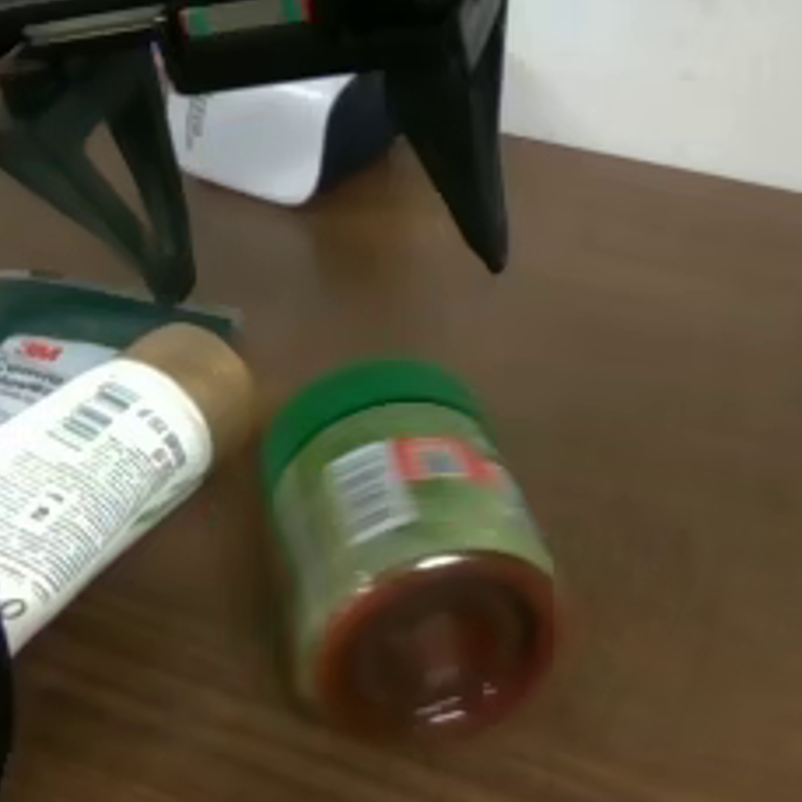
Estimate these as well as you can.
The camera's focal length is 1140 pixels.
### I'd like to know the width of the green-lidded jar. [mm] Answer in JSON.
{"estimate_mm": 60}

### What size is the green-lidded jar along its longest edge, in mm? Answer in JSON.
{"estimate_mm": 97}

